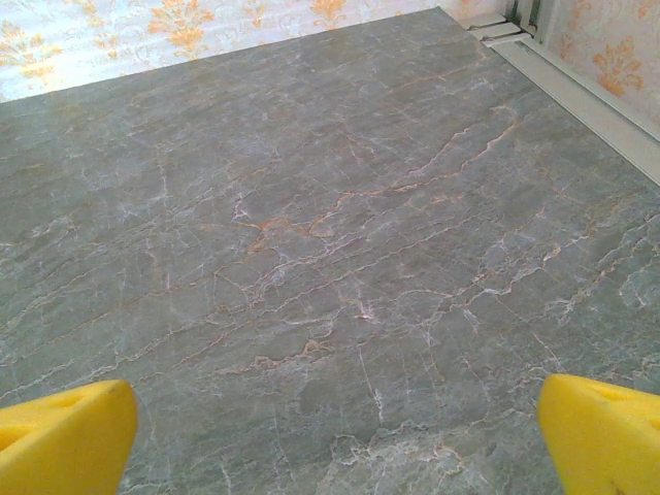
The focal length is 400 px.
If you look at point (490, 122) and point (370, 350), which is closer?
point (370, 350)

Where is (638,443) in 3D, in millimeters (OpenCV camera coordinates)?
(49, 32, 65)

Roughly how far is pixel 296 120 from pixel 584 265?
21.3cm

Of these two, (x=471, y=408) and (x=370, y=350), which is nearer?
(x=471, y=408)

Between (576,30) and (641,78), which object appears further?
(576,30)

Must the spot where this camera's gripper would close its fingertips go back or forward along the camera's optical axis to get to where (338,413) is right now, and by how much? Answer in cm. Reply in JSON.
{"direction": "forward", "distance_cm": 6.4}

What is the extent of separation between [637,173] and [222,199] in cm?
24.1

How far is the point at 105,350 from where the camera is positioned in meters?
0.189

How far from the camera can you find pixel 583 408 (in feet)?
0.258

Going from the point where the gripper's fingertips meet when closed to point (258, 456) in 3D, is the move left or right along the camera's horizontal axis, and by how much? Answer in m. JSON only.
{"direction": "left", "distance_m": 0.029}

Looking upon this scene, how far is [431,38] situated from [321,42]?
105mm

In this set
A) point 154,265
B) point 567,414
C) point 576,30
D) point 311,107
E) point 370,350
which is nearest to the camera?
point 567,414

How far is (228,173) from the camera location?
0.269 meters

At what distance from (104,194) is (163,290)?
108 millimetres

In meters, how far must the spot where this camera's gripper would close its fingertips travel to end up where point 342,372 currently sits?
0.077

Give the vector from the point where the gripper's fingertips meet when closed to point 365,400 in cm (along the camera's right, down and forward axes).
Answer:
(1.2, 2.7, 6.5)

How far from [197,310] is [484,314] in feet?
0.443

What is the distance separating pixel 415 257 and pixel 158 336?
13.0 cm

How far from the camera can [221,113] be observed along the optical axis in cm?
32.3

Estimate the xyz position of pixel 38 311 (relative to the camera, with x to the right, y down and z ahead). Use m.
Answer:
(-0.156, 0.036, 0.210)

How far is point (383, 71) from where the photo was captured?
0.336 metres

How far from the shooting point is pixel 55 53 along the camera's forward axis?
1.228 ft

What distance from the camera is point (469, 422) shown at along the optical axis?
0.149 m

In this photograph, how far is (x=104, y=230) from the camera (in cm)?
24.7

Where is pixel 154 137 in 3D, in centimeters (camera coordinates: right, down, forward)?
(-14.0, -8.3, 31.2)

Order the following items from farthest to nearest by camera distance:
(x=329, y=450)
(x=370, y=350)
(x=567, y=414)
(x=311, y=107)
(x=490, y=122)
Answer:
(x=311, y=107)
(x=490, y=122)
(x=370, y=350)
(x=329, y=450)
(x=567, y=414)

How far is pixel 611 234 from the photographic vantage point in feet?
0.646
